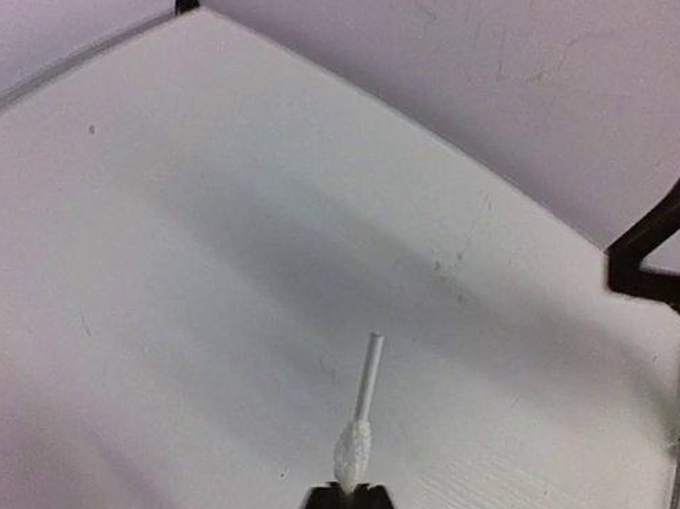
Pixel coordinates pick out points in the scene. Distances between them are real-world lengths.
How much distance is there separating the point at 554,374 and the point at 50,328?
379mm

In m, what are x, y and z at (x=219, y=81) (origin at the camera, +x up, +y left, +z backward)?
(0.174, 0.122, -0.441)

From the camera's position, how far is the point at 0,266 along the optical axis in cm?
27.3

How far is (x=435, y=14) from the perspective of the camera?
442 mm

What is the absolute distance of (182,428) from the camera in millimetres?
255

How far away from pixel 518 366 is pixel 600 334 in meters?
0.115

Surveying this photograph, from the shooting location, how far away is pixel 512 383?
1.103 feet

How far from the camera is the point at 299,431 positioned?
275mm

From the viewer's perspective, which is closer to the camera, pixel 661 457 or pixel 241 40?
pixel 661 457

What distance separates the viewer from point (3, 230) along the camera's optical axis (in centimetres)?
28.8

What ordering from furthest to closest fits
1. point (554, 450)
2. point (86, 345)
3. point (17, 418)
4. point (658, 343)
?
point (658, 343) > point (554, 450) > point (86, 345) > point (17, 418)

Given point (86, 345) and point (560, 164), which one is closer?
point (86, 345)

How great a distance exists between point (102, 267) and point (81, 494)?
0.152m

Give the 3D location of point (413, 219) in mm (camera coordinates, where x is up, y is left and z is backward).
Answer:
(31, -64, -404)

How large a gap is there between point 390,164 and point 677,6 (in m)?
0.319

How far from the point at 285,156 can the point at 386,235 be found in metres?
0.114

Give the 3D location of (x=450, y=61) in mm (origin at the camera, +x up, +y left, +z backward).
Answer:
(208, -118, -465)

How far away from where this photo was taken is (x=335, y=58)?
521 mm

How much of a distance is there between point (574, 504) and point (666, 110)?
370 mm

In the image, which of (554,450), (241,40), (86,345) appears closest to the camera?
(86,345)

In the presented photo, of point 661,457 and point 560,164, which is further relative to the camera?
point 560,164

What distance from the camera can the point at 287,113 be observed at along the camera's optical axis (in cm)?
43.9

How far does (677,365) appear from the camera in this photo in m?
0.401
